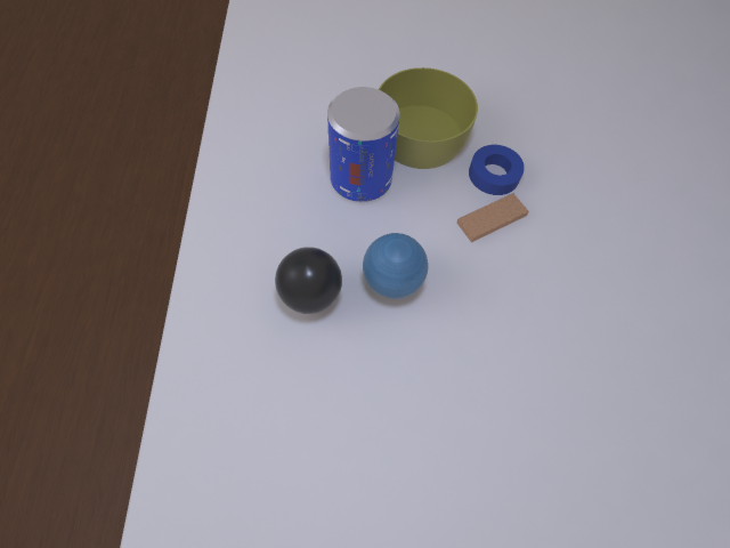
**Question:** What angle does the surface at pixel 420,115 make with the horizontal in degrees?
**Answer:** 0°

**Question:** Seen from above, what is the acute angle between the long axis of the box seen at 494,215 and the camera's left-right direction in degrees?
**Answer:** 29°

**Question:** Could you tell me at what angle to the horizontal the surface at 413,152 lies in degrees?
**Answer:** 85°

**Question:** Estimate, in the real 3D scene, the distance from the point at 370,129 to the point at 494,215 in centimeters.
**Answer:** 18 cm

